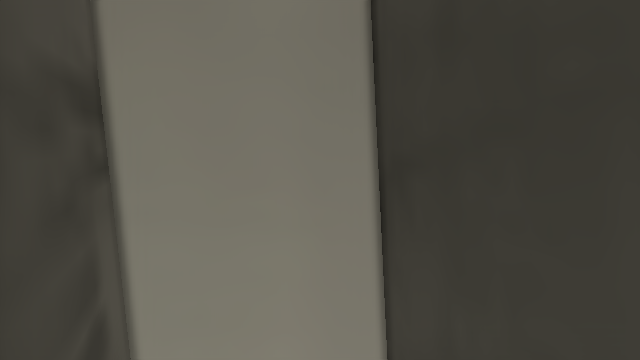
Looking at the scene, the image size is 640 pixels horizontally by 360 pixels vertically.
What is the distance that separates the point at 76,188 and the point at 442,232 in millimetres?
164

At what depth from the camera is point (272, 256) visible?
28.0 cm

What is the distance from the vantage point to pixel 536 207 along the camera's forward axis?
0.530ft

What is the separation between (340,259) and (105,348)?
0.14 metres

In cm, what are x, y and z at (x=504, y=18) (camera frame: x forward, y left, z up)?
(16.8, -6.8, 6.0)

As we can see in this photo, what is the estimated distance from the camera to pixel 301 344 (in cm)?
29.0

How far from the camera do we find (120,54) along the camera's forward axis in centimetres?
24.6

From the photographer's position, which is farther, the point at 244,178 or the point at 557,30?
the point at 244,178

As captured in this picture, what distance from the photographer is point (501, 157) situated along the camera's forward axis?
0.581ft

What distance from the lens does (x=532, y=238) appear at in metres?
0.17

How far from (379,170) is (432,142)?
0.230ft

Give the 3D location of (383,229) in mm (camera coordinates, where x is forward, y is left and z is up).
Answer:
(295, -41, -32)

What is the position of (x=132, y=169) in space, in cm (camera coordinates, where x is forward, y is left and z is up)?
(25.3, 10.4, 0.6)

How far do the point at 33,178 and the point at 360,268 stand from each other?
208mm

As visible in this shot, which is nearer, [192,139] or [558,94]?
[558,94]

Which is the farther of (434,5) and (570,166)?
(434,5)

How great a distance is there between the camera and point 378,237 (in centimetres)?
29.9

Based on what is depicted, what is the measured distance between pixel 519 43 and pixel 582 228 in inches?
2.67

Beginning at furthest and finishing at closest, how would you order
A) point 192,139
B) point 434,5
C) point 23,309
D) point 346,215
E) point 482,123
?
point 346,215 → point 192,139 → point 434,5 → point 482,123 → point 23,309

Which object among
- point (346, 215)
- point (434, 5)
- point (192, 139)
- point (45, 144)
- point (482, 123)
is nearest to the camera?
point (45, 144)

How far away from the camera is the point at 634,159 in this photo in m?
0.12

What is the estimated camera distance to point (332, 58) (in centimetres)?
27.9

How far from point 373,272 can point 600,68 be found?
0.20m
